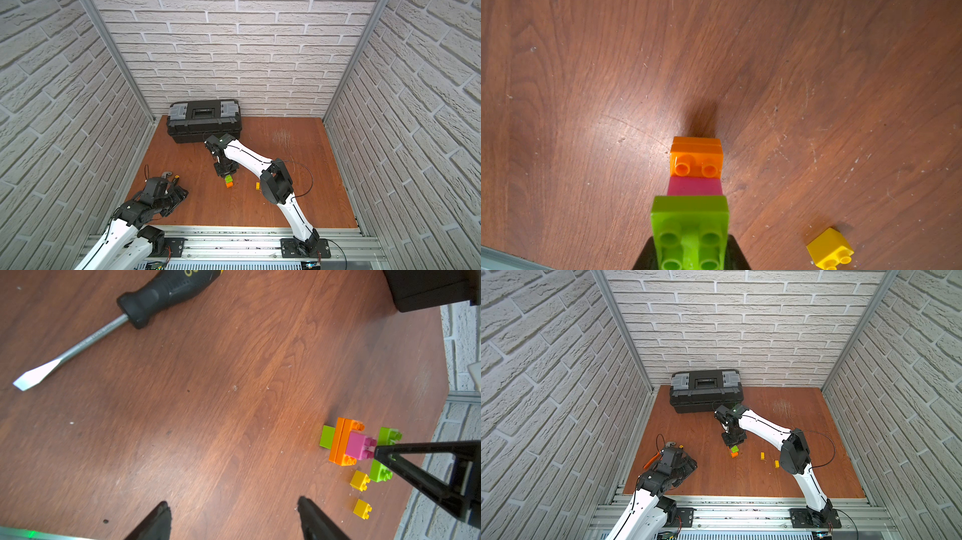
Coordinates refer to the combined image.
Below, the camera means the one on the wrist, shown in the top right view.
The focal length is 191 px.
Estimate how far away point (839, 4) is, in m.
0.114
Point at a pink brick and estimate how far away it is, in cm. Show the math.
Pixel: (694, 187)
Edge pixels: (668, 185), (721, 185)
Apparent size = 721 - 668 = 53 px
Actual size ≈ 3.0 cm
Distance from the camera = focal length · actual size / apparent size = 191 · 3.0 / 53 = 10.8 cm
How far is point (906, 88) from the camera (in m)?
0.131
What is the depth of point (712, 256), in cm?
7.9
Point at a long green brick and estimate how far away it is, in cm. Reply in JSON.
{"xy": [691, 252], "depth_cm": 8.1}
